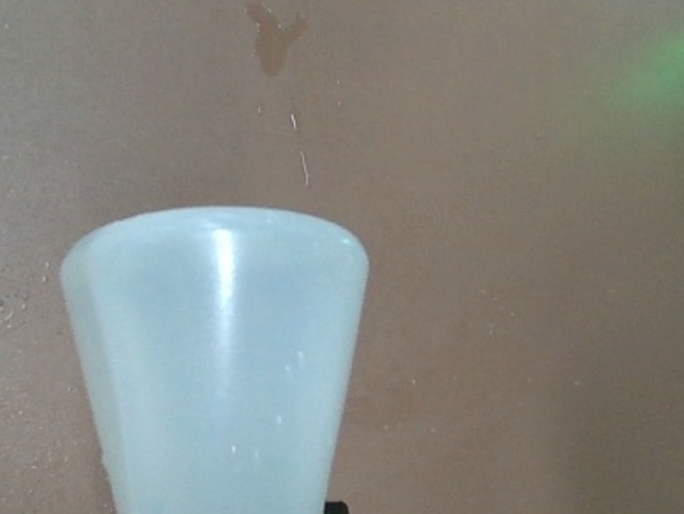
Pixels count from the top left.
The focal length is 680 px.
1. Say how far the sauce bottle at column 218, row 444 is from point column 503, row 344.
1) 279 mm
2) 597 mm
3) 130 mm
1
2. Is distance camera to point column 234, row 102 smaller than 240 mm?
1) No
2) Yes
1
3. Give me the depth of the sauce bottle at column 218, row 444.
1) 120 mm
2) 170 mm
1
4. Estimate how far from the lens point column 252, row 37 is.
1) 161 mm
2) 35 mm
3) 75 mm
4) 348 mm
4
